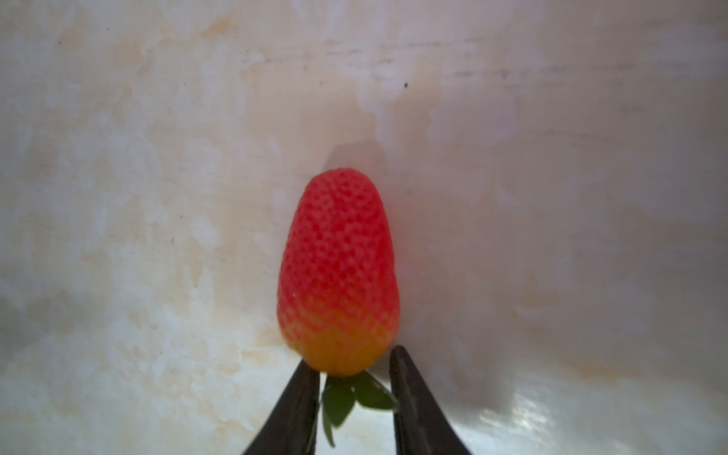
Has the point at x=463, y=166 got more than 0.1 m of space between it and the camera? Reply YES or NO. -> NO
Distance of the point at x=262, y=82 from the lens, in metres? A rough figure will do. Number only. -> 0.11
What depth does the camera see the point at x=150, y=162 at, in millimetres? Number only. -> 132
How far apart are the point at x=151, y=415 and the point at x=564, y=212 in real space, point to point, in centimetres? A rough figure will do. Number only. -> 22
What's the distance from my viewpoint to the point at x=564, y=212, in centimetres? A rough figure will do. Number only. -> 8
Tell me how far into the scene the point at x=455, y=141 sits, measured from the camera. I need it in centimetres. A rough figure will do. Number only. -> 9
